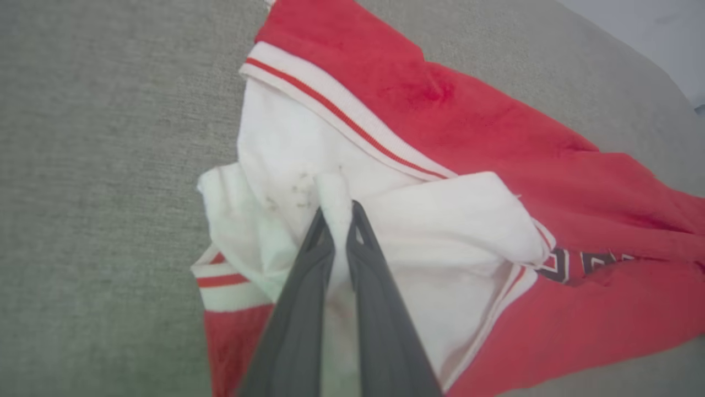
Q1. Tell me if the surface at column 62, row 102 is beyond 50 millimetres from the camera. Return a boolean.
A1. True

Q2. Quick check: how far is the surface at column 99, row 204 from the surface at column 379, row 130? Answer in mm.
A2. 123 millimetres or so.

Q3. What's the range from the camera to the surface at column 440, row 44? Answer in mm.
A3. The surface at column 440, row 44 sits about 193 millimetres away.

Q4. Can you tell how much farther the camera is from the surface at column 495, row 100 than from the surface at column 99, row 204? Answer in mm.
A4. I'd say 70 millimetres.

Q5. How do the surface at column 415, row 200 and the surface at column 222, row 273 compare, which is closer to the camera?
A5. The nearer one is the surface at column 222, row 273.

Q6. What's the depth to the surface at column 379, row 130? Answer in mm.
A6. It's roughly 142 millimetres from the lens.

